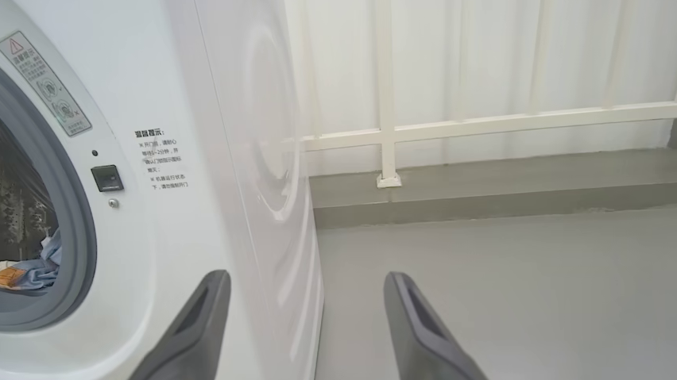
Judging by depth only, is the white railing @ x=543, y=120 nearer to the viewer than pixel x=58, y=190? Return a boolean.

False

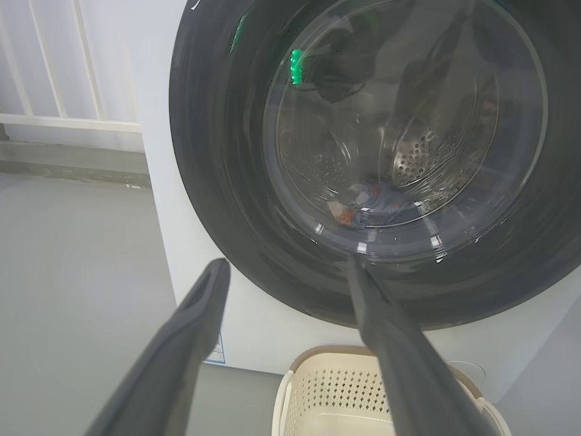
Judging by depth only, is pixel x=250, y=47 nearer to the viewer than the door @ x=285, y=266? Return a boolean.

True

